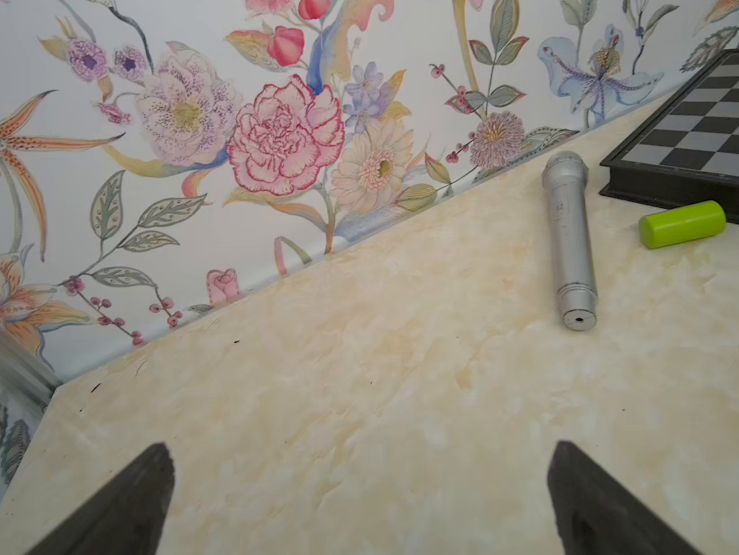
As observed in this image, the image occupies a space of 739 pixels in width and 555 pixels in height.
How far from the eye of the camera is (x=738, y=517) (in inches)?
8.82

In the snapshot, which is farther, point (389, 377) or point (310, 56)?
point (310, 56)

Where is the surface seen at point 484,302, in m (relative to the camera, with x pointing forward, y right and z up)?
(0.392, 0.115, -0.022)

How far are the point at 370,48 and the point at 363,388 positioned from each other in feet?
1.209

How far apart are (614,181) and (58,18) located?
23.84 inches

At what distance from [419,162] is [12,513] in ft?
1.900

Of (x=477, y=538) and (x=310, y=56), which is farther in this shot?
(x=310, y=56)

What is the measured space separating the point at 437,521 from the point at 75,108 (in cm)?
50.2

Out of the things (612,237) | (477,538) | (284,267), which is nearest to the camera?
(477,538)

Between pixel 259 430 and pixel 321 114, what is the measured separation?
34.6cm

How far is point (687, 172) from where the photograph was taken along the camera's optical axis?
0.375 meters

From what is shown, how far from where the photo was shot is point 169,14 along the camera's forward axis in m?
0.383

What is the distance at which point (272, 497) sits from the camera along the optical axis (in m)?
0.313

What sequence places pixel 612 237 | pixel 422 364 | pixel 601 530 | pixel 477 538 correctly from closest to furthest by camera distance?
pixel 601 530 → pixel 477 538 → pixel 422 364 → pixel 612 237

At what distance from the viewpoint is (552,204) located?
417 millimetres

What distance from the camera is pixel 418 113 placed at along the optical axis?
512 mm

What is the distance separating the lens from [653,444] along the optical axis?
0.262 meters

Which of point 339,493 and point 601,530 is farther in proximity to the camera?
point 339,493

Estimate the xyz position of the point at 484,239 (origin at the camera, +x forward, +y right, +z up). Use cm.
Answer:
(46.1, 13.7, 4.4)

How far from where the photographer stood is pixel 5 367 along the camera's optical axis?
49.1cm

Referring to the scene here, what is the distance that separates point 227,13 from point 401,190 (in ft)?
0.978

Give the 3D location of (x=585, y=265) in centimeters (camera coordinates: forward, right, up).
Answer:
(34.8, 19.2, 1.1)

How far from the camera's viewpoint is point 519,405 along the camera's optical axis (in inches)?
12.16
